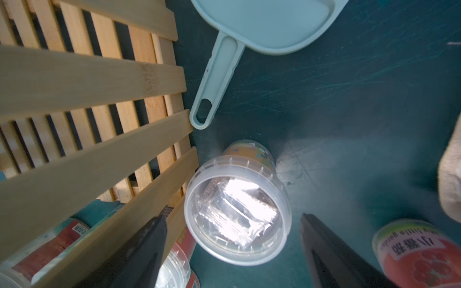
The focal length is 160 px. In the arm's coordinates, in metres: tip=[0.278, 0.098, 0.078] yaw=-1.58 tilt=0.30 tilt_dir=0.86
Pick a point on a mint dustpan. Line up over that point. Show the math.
Mint dustpan: pixel (276, 27)
Where the gripper would land: (248, 169)
Gap right in the picture ≈ 0.018 m
Gap up in the picture ≈ 0.114 m
Picture right, in the arm's axes = (cos(yaw), sin(yaw)) = (cos(-1.58), sin(-1.58)) = (-0.009, -1.000)
Picture up, in the arm's axes = (-sin(yaw), cos(yaw)) = (1.000, -0.009)
Move = gap right × picture right + gap up × picture up = 0.018 × (-0.009, -1.000) + 0.114 × (1.000, -0.009) = (0.114, -0.019) m
Goal = tip + move = (0.278, 0.098) + (0.114, -0.019) = (0.392, 0.079) m
Length of the move = √(0.114² + (-0.019)²) = 0.116 m
Already lined up (within 0.02 m)? 0.116 ≥ 0.02, so no
